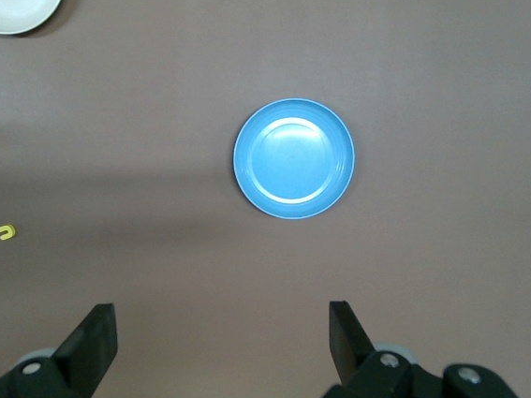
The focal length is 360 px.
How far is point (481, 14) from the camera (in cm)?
58.4
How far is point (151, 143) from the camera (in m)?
0.61
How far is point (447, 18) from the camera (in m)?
0.58
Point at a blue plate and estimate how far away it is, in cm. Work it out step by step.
Pixel: (294, 155)
Endpoints: (233, 158), (354, 158)
Apparent span = 354 - 233 = 121 px
Actual span ≈ 19.7 cm
Distance = focal length × actual span / apparent span = 360 × 19.7 / 121 = 58.6 cm
